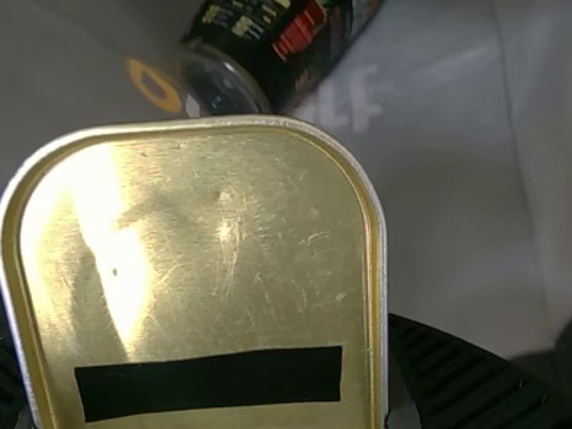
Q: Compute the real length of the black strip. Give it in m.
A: 0.041
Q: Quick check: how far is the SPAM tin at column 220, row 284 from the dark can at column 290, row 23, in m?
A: 0.223
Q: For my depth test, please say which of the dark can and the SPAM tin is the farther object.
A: dark can
